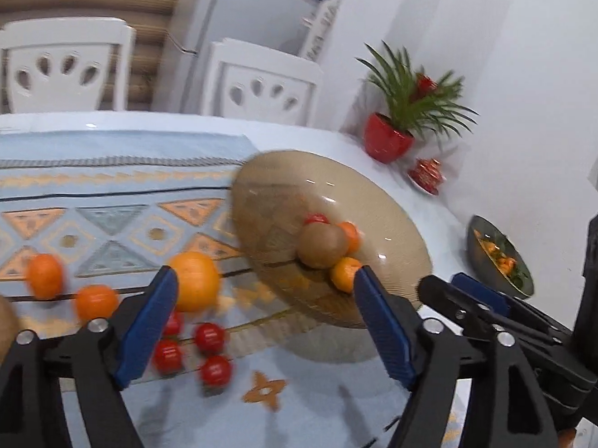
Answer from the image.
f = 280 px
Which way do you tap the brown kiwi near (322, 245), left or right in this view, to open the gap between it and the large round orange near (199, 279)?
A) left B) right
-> B)
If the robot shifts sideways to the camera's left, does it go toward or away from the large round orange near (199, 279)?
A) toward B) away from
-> A)
